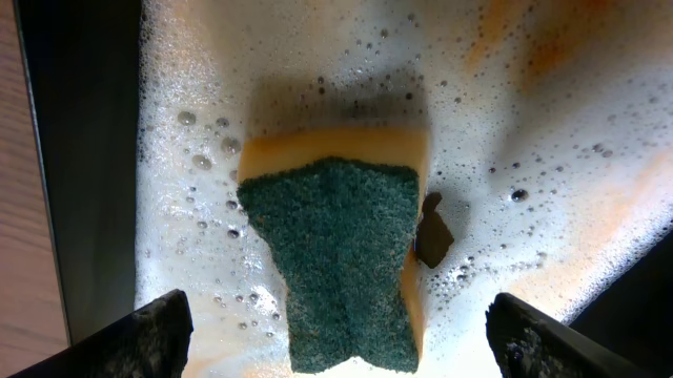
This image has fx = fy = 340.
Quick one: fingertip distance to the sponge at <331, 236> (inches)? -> 0.8 inches
